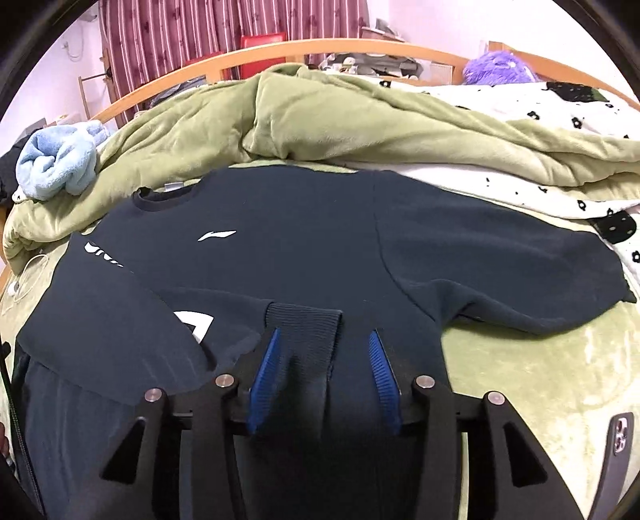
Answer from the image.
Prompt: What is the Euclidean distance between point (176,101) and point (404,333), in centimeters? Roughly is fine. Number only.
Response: 64

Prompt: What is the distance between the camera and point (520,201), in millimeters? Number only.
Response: 279

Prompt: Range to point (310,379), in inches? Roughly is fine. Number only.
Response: 6

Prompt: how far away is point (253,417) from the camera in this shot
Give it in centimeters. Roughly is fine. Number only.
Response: 7

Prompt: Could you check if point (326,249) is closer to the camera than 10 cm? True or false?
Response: False.

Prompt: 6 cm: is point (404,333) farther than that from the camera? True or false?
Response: True.

